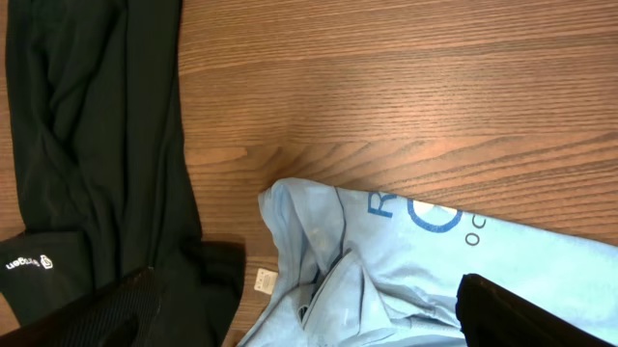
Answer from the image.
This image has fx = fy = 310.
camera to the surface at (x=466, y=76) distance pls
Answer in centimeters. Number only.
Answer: 30.9
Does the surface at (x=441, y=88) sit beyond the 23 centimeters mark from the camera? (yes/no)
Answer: Yes.
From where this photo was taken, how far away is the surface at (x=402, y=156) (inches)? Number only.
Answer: 12.7
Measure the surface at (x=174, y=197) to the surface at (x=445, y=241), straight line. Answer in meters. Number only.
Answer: 0.297
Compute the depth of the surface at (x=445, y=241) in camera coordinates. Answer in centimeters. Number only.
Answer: 32.3
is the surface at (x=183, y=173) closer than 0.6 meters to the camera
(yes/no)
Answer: Yes.
